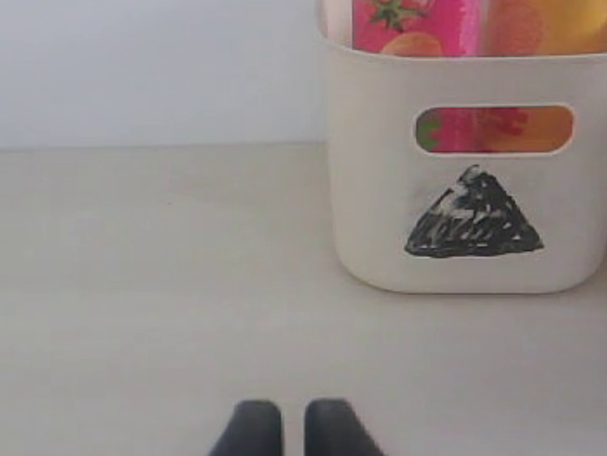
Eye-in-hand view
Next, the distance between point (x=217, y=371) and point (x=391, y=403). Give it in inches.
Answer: 3.6 in
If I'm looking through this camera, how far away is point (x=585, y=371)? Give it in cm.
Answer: 42.9 cm
